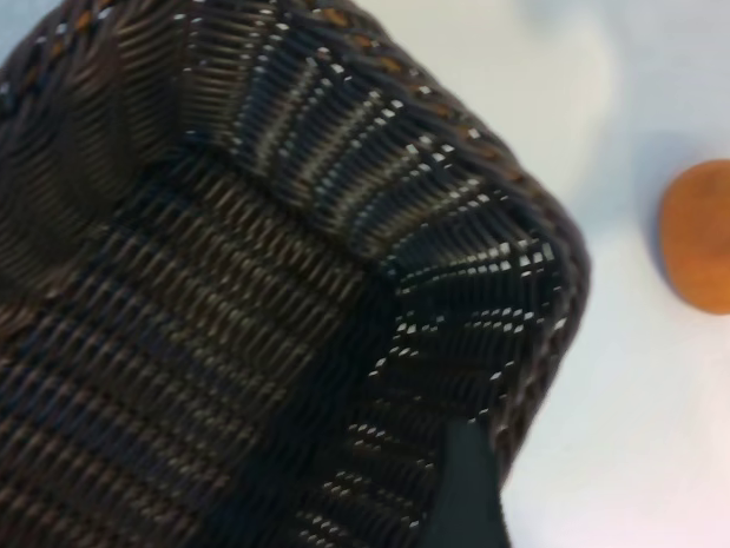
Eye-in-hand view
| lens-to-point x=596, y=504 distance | 27.6 cm |
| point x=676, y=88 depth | 29.0 cm |
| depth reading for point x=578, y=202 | 27.2 cm |
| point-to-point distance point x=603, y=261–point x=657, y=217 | 4.0 cm |
